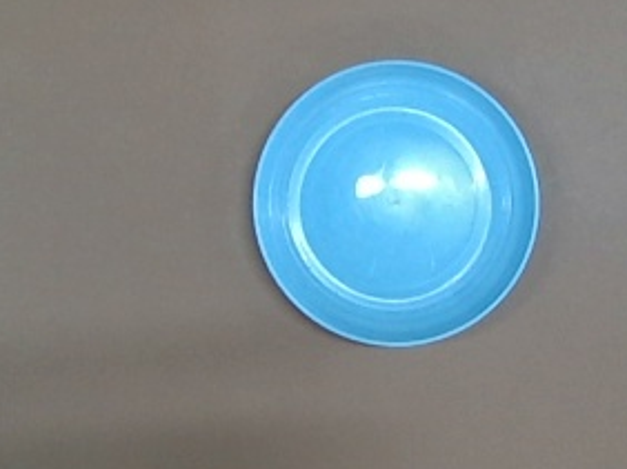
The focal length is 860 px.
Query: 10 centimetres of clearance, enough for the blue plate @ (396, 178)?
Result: no
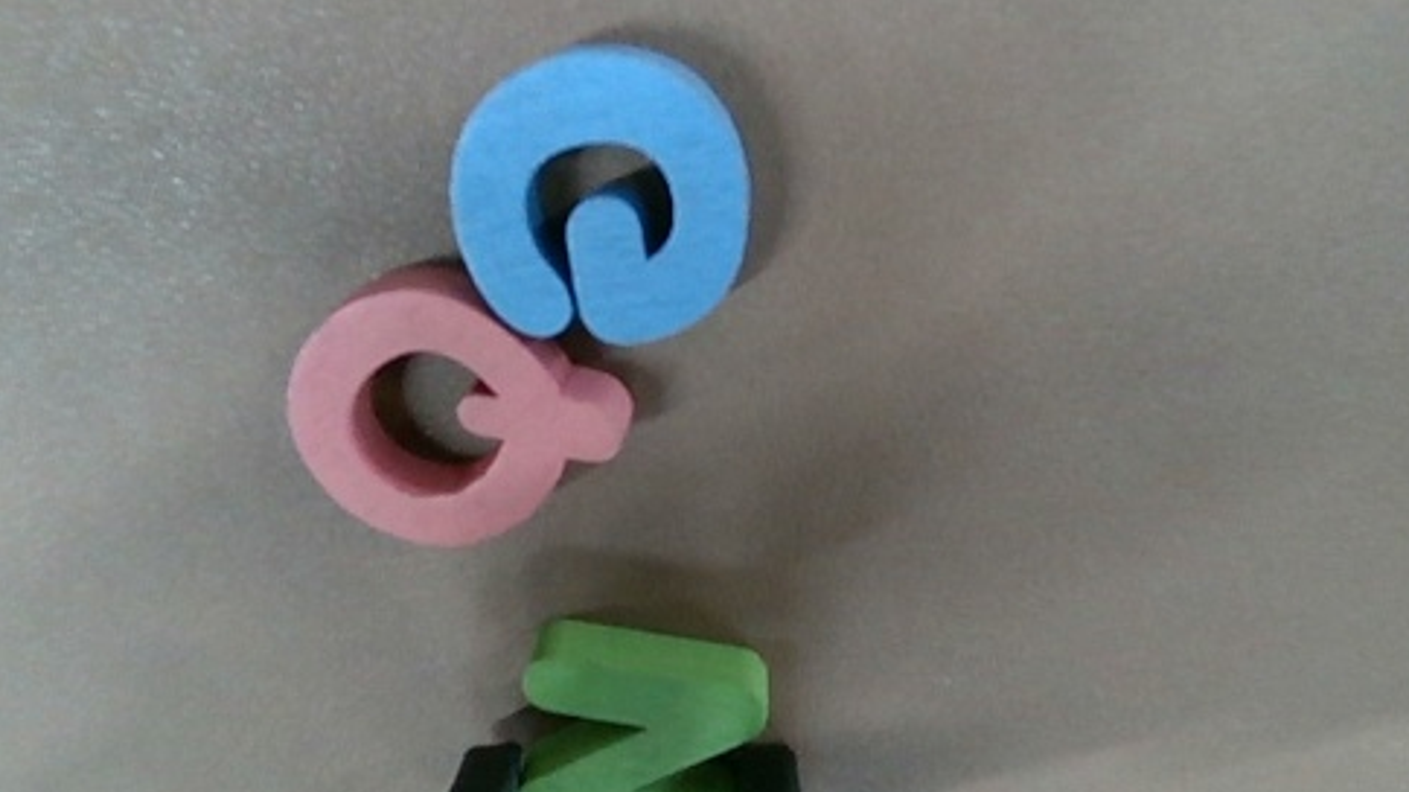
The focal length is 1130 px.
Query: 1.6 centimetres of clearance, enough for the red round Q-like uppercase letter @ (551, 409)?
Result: no
